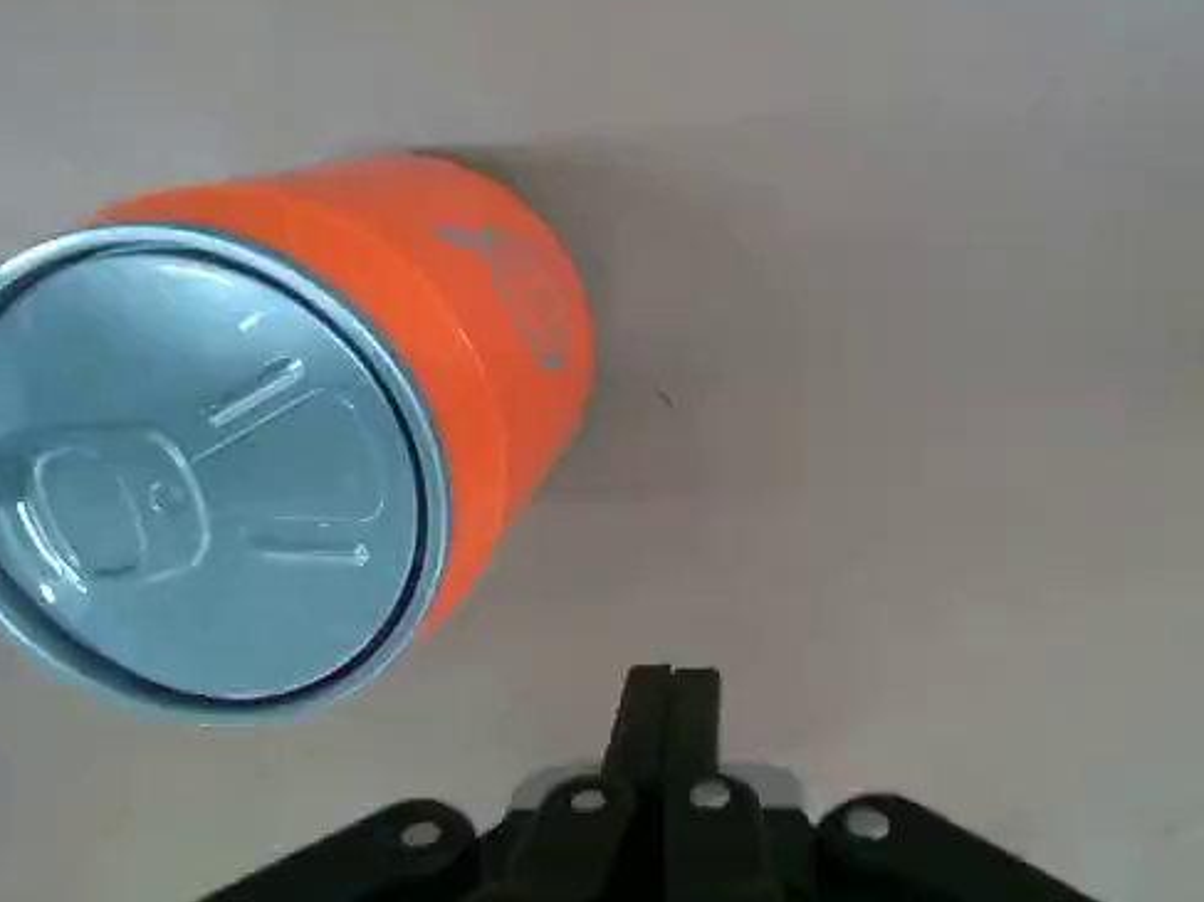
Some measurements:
<question>Is the round grey lid's width under 6 cm?</question>
<answer>no</answer>
